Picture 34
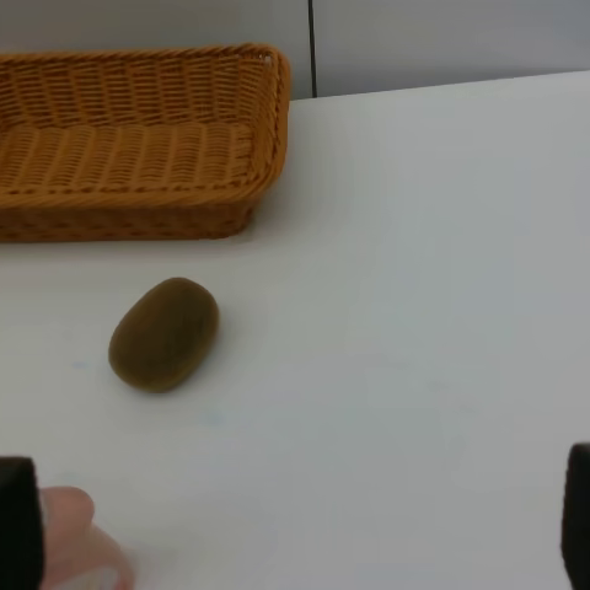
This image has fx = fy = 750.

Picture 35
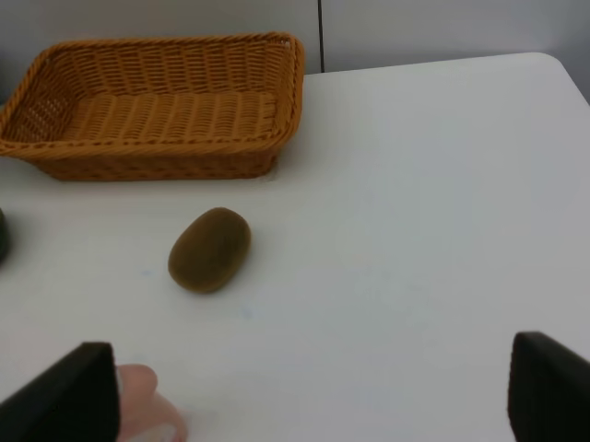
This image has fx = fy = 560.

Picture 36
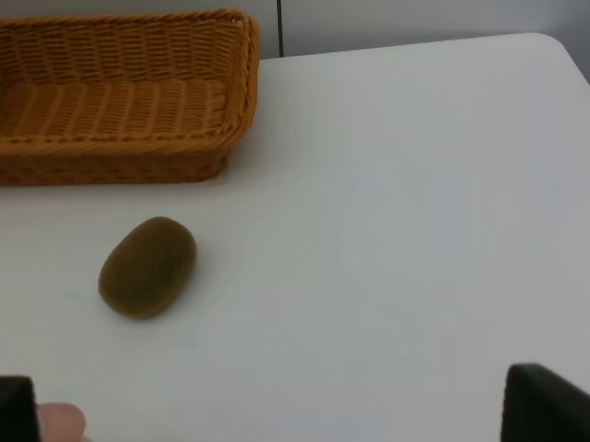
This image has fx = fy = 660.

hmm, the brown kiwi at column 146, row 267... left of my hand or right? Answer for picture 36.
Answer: Left for the brown kiwi at column 146, row 267.
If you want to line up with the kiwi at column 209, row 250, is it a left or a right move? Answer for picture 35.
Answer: Left, judging by the image.
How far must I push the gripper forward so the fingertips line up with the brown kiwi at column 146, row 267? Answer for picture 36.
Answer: 31.3 centimetres or so.
